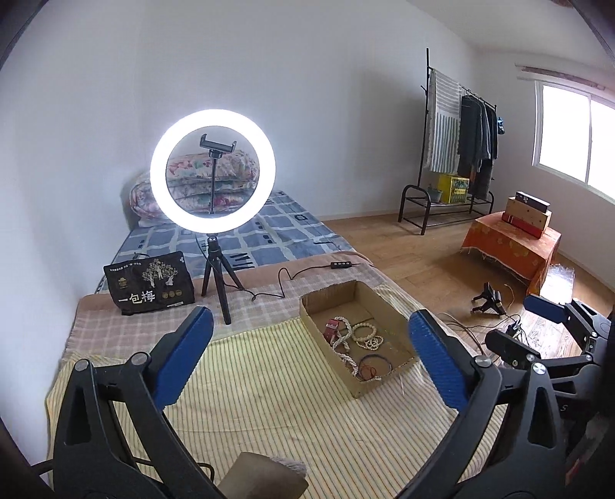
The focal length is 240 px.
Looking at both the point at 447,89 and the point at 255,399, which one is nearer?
the point at 255,399

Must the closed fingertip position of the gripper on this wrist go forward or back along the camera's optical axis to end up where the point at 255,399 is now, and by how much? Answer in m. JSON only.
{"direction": "forward", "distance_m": 0.213}

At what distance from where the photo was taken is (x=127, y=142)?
944mm

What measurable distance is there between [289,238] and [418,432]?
828 mm

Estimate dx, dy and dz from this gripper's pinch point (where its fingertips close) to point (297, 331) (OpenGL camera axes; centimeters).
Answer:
(-2.5, -16.3, -37.3)

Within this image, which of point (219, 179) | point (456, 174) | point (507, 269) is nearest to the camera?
point (219, 179)

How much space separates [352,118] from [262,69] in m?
0.84

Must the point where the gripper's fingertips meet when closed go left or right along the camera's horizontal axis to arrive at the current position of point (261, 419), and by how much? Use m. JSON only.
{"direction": "left", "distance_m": 0.078}

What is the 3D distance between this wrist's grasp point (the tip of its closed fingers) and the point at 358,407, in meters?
0.34

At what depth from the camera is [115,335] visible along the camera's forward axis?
404mm

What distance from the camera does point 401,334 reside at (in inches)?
18.01

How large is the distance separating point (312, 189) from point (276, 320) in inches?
59.54

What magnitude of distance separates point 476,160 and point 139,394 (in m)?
2.50

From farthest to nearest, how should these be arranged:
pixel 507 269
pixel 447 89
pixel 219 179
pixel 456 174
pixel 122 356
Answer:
pixel 456 174, pixel 447 89, pixel 507 269, pixel 219 179, pixel 122 356

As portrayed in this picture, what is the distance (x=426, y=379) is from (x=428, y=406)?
7.0 cm

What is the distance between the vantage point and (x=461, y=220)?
2279 mm

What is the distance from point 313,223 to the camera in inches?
46.05

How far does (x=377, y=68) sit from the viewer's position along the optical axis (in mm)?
1607

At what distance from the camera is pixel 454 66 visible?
1.74 meters

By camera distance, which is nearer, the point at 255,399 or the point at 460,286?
the point at 255,399

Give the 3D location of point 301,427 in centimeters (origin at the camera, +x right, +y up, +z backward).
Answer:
(-1.2, -30.1, -29.9)

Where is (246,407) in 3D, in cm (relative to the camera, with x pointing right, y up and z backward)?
(-10.7, -28.3, -32.5)

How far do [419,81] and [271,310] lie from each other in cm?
249.8

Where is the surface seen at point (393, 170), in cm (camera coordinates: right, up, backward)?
(82.5, 70.4, -211.8)

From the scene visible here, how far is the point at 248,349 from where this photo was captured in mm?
447

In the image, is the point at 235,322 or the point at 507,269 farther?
the point at 507,269

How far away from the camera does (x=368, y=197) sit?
2147mm
